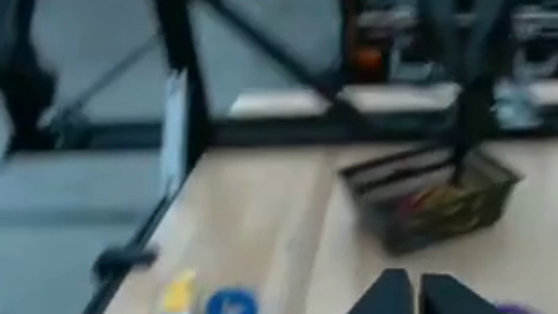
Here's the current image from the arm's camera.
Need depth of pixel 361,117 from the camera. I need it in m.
0.743
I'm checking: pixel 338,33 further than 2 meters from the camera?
yes
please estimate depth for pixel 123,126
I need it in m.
0.851
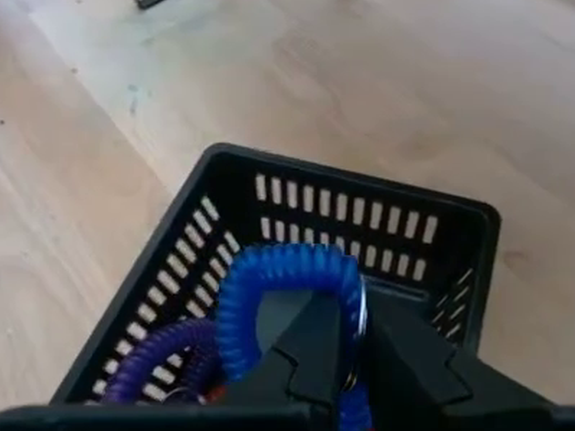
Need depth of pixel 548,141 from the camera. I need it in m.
0.238
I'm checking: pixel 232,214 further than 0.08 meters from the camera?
yes
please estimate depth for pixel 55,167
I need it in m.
0.270
